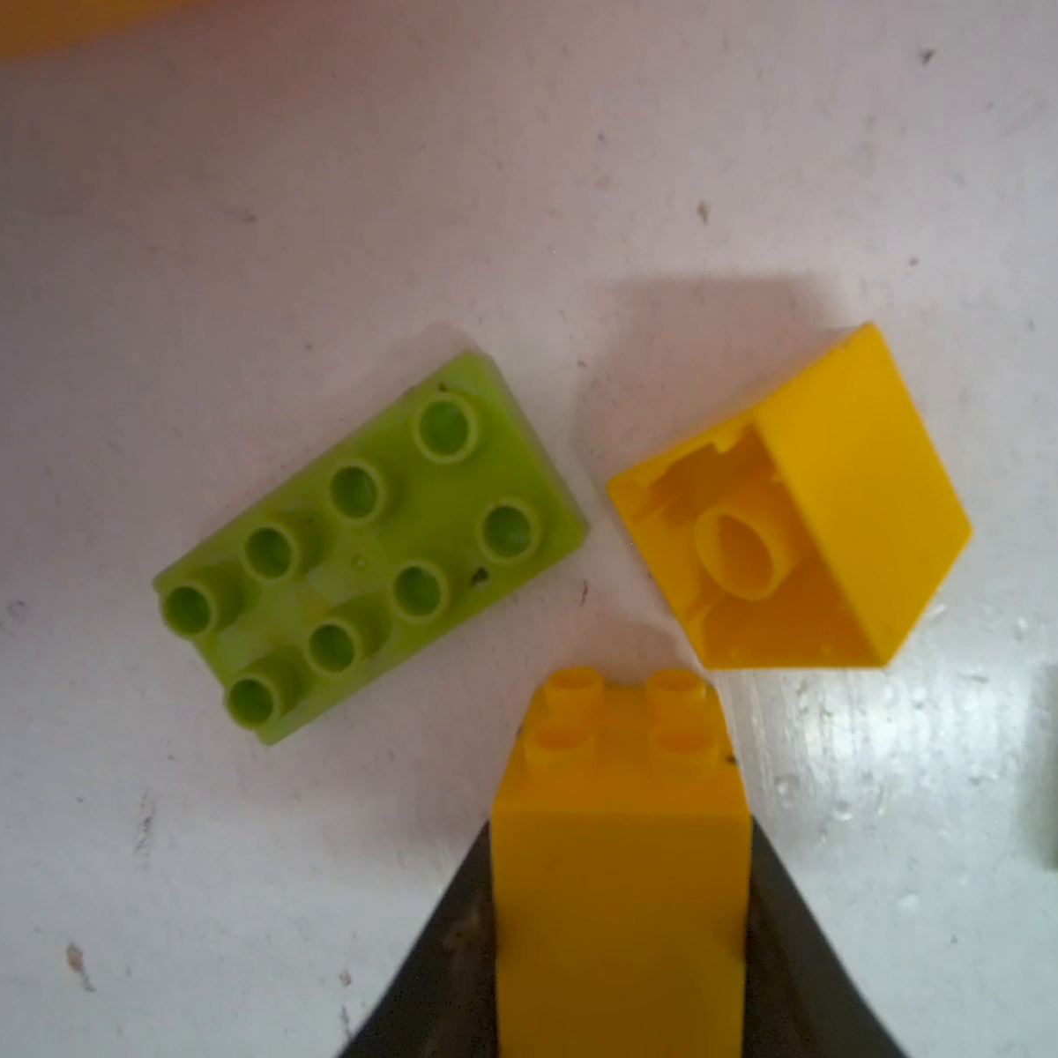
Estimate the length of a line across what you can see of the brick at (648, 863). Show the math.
Real size ~ 3.1 cm
Edge pixels: (493, 863), (749, 863)
Apparent size = 749 - 493 = 256 px
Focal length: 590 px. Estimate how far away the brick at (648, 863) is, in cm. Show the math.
Depth = focal length * real size / apparent size = 590 * 3.1 / 256 = 7.1 cm
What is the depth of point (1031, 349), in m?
0.09
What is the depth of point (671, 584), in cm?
8.8
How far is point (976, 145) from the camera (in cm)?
8.3
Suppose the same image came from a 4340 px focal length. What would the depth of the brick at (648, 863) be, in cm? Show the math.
Depth = focal length * real size / apparent size = 4340 * 3.1 / 256 = 52.6 cm
